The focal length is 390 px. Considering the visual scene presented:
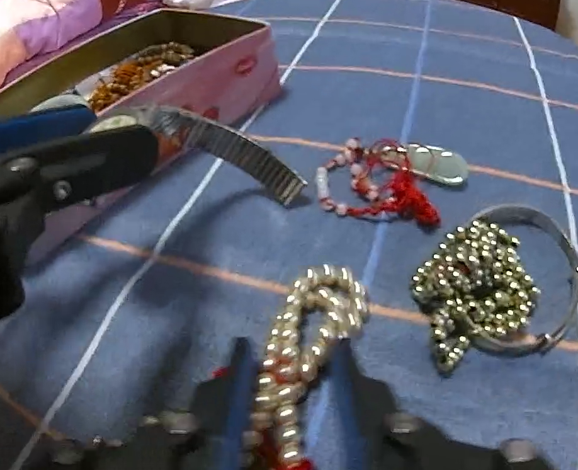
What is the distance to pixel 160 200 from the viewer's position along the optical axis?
0.617 ft

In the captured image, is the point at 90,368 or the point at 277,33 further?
the point at 277,33

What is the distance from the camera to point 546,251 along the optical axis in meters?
0.140

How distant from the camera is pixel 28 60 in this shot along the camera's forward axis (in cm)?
72.0

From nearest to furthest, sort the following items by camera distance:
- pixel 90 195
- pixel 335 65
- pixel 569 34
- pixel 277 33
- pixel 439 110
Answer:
pixel 90 195
pixel 439 110
pixel 335 65
pixel 277 33
pixel 569 34

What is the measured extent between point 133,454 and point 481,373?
108 mm

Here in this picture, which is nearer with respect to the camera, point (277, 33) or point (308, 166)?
point (308, 166)

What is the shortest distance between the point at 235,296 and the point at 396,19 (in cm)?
29.4

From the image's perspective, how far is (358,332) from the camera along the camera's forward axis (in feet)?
0.426

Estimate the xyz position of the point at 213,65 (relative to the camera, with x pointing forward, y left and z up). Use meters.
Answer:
(0.194, 0.041, 0.092)

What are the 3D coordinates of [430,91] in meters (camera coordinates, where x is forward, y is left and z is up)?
(0.225, -0.091, 0.093)

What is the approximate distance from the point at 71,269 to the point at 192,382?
0.088m

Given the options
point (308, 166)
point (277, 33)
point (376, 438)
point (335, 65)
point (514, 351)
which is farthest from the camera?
point (277, 33)

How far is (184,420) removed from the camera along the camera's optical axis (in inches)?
2.93

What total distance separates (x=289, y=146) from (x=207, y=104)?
0.171ft

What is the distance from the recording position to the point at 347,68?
0.252m

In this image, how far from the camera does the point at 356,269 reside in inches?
5.82

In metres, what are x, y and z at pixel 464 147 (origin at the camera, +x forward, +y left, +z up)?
(0.188, -0.094, 0.048)

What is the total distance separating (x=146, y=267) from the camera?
0.526 feet

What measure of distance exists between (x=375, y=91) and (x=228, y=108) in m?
0.093

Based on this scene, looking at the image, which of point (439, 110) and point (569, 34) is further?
point (569, 34)

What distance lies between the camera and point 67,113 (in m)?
0.120

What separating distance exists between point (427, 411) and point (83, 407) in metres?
0.120
